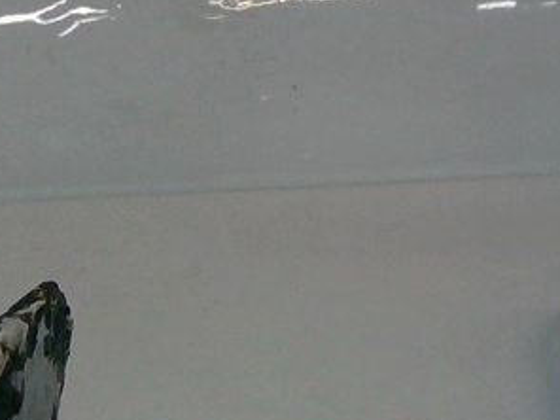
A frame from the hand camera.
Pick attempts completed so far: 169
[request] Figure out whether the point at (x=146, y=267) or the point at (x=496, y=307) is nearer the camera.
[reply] the point at (x=496, y=307)
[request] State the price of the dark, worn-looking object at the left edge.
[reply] Can't tell from the photo
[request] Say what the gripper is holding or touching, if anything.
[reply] Nothing that can be seen
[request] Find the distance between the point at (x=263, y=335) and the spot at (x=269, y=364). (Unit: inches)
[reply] 0.8 inches
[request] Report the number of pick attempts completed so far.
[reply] 169 pick attempts
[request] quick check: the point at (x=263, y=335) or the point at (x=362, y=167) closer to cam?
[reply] the point at (x=263, y=335)
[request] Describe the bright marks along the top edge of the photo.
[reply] Shiny, glare-like reflections
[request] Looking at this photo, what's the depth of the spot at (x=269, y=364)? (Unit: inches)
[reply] 17.1 inches
